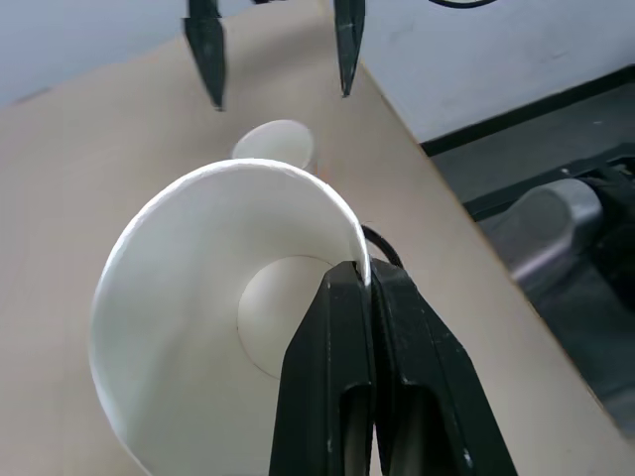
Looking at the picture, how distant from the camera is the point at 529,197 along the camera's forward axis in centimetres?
46.9

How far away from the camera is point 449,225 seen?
351mm

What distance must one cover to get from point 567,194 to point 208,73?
41.5cm

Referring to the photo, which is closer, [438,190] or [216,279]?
[216,279]

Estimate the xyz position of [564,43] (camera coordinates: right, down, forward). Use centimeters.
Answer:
(63.9, -51.4, 100.0)

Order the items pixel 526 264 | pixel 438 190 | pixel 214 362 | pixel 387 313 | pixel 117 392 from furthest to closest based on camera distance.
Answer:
pixel 526 264, pixel 438 190, pixel 214 362, pixel 117 392, pixel 387 313

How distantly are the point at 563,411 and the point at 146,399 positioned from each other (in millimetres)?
282

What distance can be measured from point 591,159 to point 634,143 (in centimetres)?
12.1

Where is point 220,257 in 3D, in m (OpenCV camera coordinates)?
(-0.034, 0.006, 0.138)

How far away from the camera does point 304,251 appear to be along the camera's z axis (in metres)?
0.154

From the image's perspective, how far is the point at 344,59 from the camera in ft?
0.599

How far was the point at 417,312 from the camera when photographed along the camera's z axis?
7.1 cm

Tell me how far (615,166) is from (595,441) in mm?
1065

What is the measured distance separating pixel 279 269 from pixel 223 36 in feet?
0.448

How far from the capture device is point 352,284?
78mm

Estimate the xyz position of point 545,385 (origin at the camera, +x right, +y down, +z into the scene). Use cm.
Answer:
(16.3, 10.4, 27.7)

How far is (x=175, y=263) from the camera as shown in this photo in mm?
119

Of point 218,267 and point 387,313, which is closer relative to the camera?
point 387,313

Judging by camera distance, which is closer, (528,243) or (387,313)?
(387,313)

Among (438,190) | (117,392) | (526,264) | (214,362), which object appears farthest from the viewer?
(526,264)

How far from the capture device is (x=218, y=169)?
0.319 feet

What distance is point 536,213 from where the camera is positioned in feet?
1.503

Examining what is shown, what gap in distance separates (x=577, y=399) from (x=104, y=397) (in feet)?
0.986
